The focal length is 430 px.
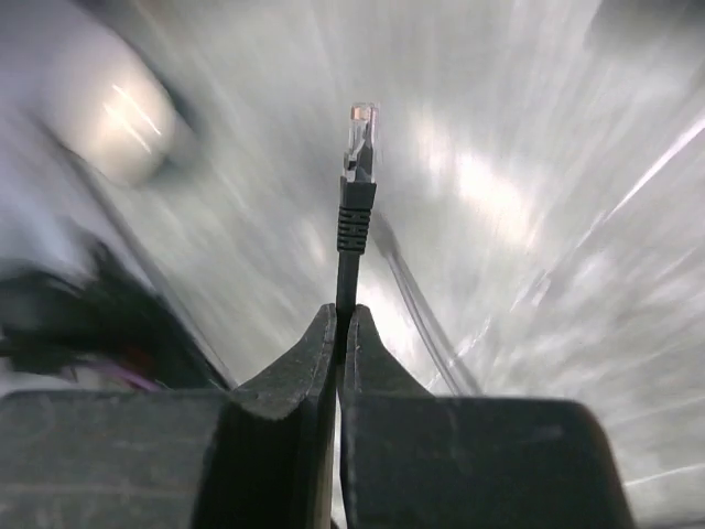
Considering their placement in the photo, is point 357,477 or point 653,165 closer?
point 357,477

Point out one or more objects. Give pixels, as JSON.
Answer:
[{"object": "cable", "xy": [350, 236]}]

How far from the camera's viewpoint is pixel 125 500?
0.03 metres

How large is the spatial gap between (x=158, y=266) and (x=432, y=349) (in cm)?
32.7

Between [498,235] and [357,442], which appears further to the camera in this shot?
[498,235]

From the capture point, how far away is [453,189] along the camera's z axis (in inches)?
14.96

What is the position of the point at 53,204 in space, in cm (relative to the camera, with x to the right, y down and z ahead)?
(-41.1, -7.7, 57.4)

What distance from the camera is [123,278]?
1.664ft

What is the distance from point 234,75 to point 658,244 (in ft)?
1.47

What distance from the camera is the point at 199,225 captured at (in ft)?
1.58

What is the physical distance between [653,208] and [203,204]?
1.401 feet

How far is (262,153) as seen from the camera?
0.46 metres

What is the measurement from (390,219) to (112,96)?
347 millimetres

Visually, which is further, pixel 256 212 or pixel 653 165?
pixel 256 212

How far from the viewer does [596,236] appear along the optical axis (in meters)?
0.33

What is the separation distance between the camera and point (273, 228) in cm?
44.3

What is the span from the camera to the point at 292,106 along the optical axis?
0.45 metres

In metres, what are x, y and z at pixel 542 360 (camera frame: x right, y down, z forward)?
(0.142, 0.077, 0.337)
